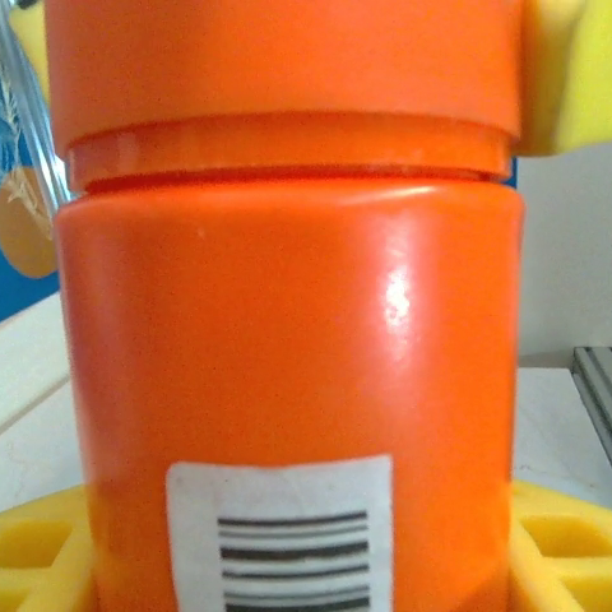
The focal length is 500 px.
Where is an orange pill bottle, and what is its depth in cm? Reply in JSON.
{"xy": [288, 319], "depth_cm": 4.6}
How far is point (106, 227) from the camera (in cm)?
4.8
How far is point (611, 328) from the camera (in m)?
0.64
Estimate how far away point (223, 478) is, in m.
0.05
